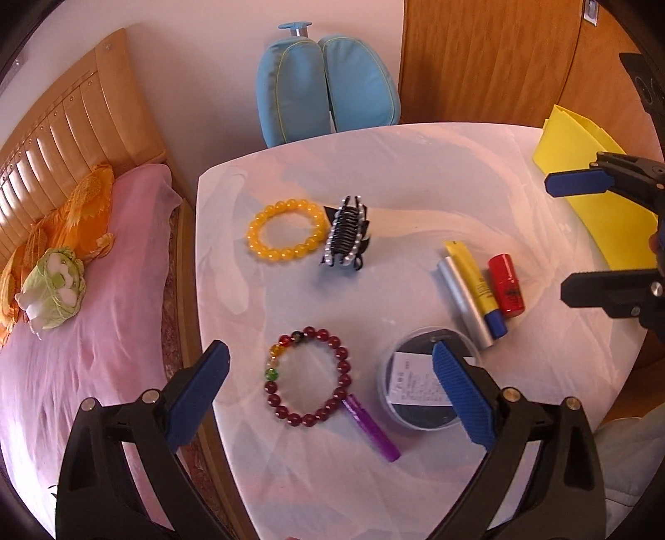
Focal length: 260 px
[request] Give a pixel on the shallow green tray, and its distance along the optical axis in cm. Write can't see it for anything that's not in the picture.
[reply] can't see it
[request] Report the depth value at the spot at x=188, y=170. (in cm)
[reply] approx. 96.5cm
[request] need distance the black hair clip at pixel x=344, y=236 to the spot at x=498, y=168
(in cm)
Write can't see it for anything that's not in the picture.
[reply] approx. 27.8cm
